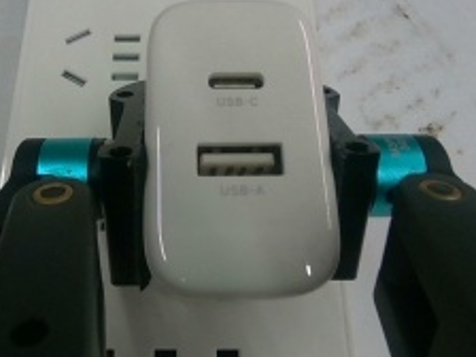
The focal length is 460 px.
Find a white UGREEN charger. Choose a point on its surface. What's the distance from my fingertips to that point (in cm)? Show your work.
Where the fingertips would meet: at (219, 172), depth ≈ 11.2 cm
White UGREEN charger: at (241, 230), depth ≈ 8.5 cm
Ahead = object depth − fingertip depth = 8.5 − 11.2 = -2.7 cm
Right of the fingertips ≈ 0.2 cm
Down from the fingertips ≈ 0.9 cm
Distance = √(ahead² + right² + down²) = √((-2.7)² + 0.2² + 0.9²) = 2.9 cm
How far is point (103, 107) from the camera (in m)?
0.127
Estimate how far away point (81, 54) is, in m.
0.133
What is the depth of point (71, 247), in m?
0.064
